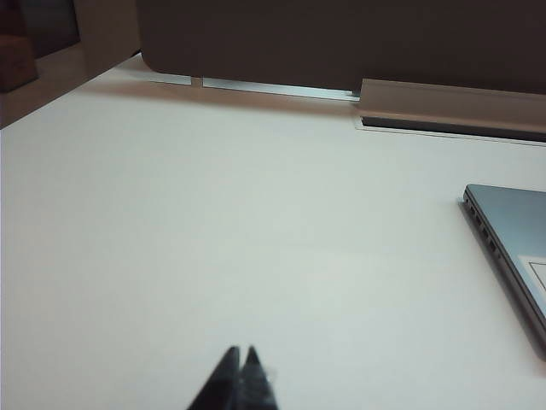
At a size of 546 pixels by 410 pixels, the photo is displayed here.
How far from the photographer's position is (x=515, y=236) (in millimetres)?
365

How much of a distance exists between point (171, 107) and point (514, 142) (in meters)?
0.569

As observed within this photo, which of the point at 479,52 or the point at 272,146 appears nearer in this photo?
the point at 272,146

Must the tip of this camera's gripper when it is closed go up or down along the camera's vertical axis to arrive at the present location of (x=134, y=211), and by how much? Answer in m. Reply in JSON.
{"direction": "up", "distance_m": 0.033}

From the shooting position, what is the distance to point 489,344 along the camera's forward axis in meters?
0.282

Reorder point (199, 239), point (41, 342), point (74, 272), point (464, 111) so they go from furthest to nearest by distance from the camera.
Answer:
point (464, 111) > point (199, 239) > point (74, 272) > point (41, 342)

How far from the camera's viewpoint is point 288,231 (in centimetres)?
38.3

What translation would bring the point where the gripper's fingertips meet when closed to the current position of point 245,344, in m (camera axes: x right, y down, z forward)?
(-0.015, 0.058, 0.173)

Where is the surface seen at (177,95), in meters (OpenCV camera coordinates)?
(-0.191, -0.205, 0.718)

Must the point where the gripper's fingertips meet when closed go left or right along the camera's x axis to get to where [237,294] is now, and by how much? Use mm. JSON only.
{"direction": "left", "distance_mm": 25}

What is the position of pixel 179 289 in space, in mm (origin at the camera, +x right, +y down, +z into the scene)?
(-80, 66, 307)

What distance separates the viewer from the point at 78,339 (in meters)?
0.262

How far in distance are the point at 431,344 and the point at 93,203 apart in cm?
34.0

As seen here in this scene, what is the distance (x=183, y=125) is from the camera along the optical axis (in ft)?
1.968

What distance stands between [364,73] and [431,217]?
394 mm

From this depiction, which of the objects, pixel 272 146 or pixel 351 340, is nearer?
pixel 351 340

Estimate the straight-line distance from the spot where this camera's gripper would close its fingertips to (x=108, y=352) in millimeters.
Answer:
200

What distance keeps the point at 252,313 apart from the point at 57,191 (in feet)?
0.877

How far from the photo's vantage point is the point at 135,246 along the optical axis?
1.140 feet

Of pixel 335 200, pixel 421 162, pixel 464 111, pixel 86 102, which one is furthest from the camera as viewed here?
pixel 464 111

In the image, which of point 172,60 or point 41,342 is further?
point 172,60

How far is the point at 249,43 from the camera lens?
709 millimetres

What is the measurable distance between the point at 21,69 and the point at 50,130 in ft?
10.151

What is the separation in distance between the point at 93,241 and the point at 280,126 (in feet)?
1.171

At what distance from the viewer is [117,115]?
2.009ft

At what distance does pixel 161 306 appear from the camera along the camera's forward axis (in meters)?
0.291

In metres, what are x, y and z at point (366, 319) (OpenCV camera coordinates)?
(0.065, 0.086, 0.294)
